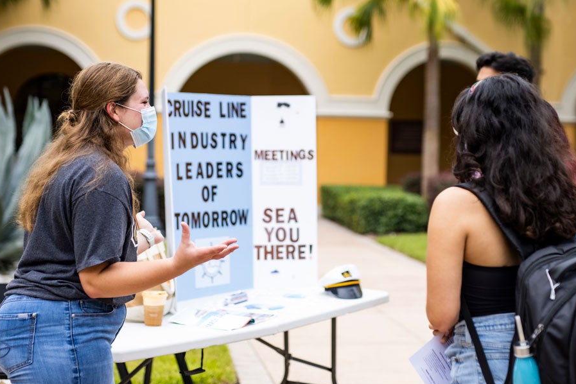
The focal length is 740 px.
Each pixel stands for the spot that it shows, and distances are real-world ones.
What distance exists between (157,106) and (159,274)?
14.2 m

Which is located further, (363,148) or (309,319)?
(363,148)

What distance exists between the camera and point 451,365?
233 cm

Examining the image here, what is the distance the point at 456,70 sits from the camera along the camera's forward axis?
21473mm

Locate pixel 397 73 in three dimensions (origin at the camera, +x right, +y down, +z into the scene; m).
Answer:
(2.52, -2.73, 17.08)

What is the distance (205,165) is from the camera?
156 inches

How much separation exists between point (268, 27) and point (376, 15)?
2.46 m

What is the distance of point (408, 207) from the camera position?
1340 centimetres

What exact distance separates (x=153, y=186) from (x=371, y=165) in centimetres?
684

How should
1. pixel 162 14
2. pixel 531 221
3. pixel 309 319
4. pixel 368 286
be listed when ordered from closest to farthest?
pixel 531 221 < pixel 309 319 < pixel 368 286 < pixel 162 14

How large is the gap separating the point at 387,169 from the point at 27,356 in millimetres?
19907

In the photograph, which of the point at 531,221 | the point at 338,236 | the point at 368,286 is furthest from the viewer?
the point at 338,236

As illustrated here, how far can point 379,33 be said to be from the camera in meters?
17.1

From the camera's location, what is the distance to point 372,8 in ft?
49.1

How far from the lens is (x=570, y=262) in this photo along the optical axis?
197cm

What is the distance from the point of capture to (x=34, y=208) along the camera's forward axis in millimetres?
2195

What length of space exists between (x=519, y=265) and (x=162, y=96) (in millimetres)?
2098

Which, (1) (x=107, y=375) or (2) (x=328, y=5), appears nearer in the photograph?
(1) (x=107, y=375)

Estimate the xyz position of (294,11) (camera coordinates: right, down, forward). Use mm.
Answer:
(147, -4081, 16749)

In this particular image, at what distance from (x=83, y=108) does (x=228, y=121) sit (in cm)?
185

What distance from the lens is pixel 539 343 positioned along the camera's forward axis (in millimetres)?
1933

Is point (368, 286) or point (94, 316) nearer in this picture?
point (94, 316)

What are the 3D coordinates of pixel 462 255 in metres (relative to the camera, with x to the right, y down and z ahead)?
(0.50, 0.18, 2.11)
